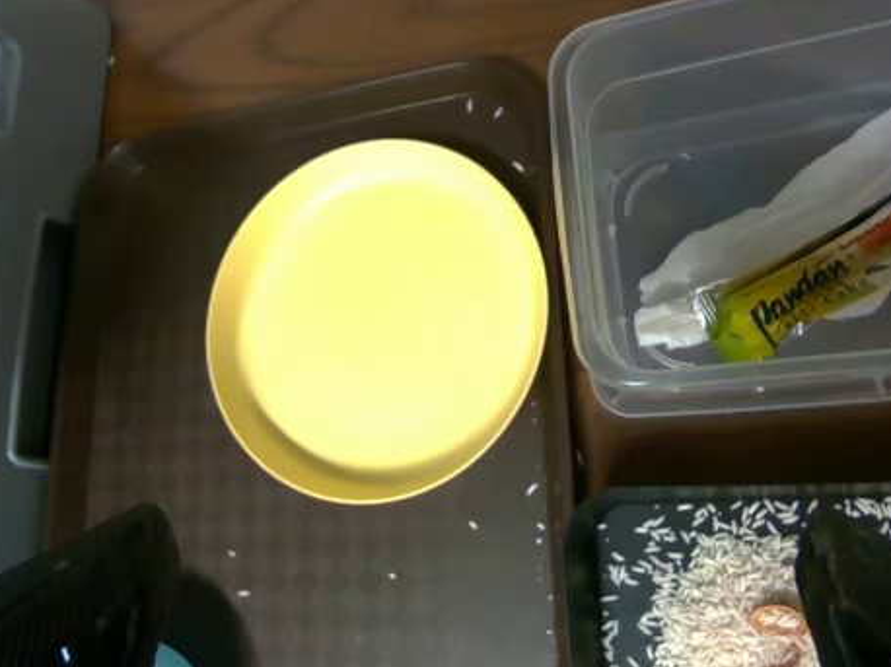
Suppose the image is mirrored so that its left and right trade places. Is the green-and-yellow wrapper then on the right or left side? Left.
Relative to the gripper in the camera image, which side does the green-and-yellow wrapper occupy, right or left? Right.
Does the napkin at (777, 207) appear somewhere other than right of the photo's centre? No.
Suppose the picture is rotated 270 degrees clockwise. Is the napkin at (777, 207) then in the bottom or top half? Top.
